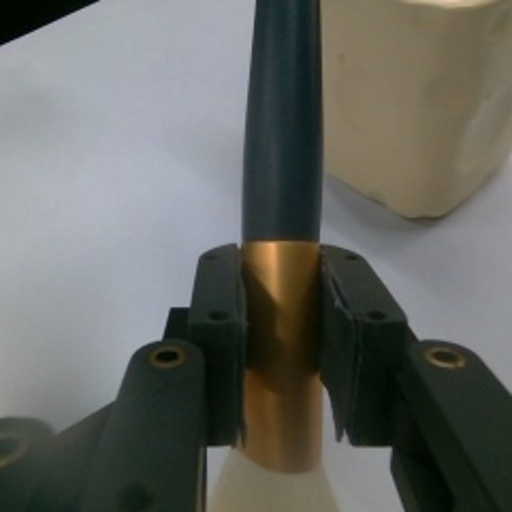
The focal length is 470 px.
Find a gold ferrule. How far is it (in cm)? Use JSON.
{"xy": [282, 263], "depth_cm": 7.8}
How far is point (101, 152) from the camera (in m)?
0.316
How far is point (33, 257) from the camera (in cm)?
26.3
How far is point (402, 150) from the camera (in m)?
0.198
